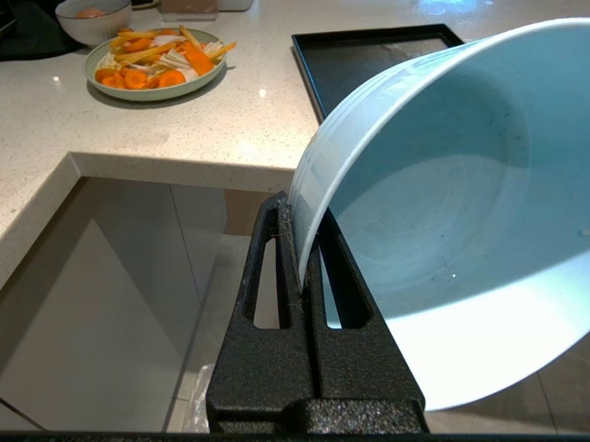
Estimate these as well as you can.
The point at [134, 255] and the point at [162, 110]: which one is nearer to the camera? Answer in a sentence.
Of the point at [134, 255] and the point at [162, 110], the shallower in depth is the point at [162, 110].

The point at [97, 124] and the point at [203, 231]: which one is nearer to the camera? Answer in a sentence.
Of the point at [97, 124] and the point at [203, 231], the shallower in depth is the point at [97, 124].

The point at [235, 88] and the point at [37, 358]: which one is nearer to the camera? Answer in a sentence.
Of the point at [235, 88] and the point at [37, 358], the shallower in depth is the point at [37, 358].

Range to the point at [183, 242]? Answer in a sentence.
The picture puts the point at [183, 242] at a depth of 89.0 centimetres.

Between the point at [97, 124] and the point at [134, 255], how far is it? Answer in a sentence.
The Euclidean distance from the point at [134, 255] to the point at [97, 124] measures 25.6 centimetres.

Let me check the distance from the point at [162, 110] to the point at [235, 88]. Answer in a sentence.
In the real scene, the point at [162, 110] and the point at [235, 88] are separated by 10.3 centimetres, point to point.

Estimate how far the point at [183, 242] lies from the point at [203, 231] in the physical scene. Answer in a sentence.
The real-world distance between the point at [203, 231] and the point at [183, 242] is approximately 15.0 centimetres.

